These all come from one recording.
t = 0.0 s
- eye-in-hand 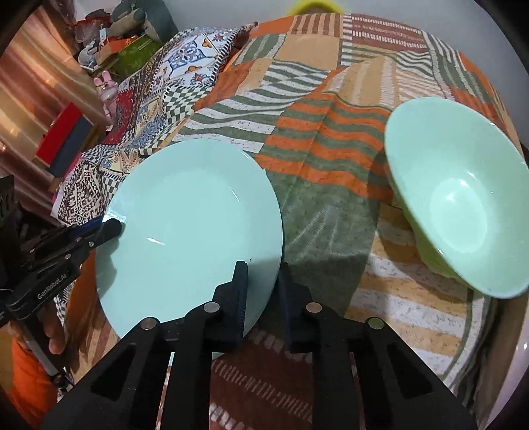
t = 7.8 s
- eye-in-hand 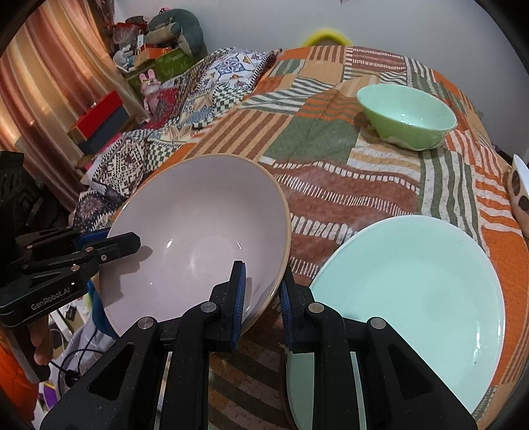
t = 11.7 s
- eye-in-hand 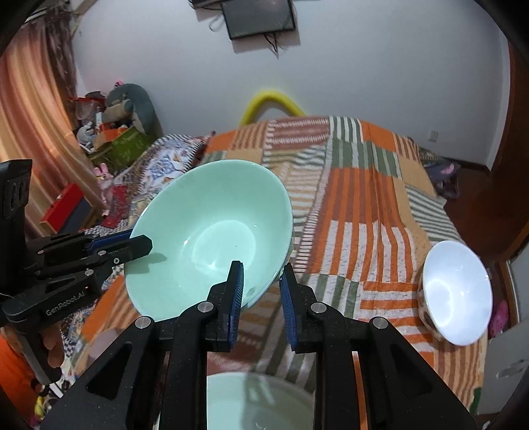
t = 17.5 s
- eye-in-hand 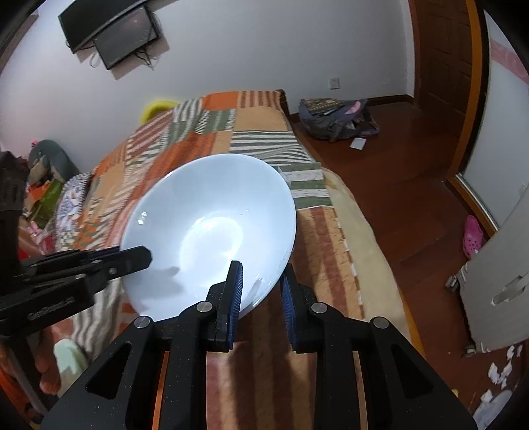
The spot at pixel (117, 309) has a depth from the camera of 19 cm.
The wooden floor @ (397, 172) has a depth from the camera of 93 cm.
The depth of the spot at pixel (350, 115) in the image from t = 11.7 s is 116 cm.
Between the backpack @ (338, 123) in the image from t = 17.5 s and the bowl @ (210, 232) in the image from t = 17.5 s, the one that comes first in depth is the bowl.
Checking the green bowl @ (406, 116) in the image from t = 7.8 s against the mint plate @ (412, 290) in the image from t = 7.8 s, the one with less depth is the mint plate.
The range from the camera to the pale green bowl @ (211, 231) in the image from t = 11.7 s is 19 cm.
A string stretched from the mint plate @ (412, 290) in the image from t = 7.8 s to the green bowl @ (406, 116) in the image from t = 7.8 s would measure 25 cm.
